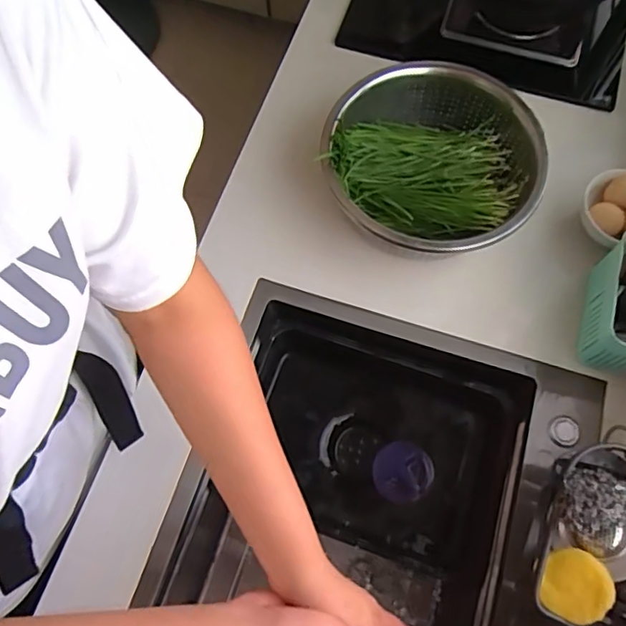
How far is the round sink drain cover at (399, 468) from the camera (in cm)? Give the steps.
Opposite edges: (402, 440), (402, 503)
True span ≈ 8.8 cm
Span in pixels = 503 − 440 = 63 px
Focal length ≈ 550 px
Depth = focal length × true span / span in pixels = 550 × 8.8 / 63 = 76.8 cm
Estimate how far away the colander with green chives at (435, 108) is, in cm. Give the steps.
Opposite edges: (320, 151), (547, 151)
True span ≈ 29.4 cm
Span in pixels = 547 − 320 = 227 px
Depth = focal length × true span / span in pixels = 550 × 29.4 / 227 = 71.2 cm
